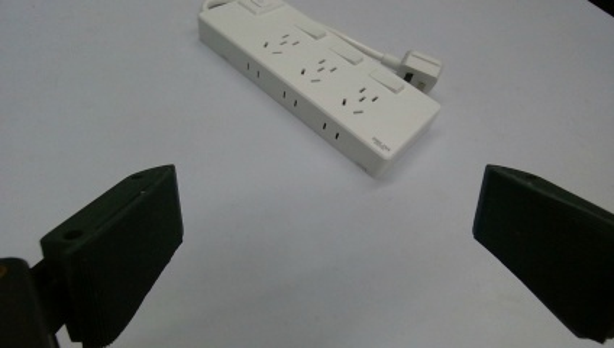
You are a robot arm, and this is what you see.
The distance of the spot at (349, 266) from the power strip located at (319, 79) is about 15 centimetres.
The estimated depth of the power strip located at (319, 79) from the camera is 26 centimetres.
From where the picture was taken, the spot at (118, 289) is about 7 centimetres away.
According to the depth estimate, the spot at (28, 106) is 22 centimetres from the camera.
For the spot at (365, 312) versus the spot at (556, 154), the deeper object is the spot at (556, 154).
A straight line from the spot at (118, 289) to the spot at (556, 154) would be 35 centimetres long.
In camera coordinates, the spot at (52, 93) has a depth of 23 centimetres.
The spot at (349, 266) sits 20 centimetres from the camera.
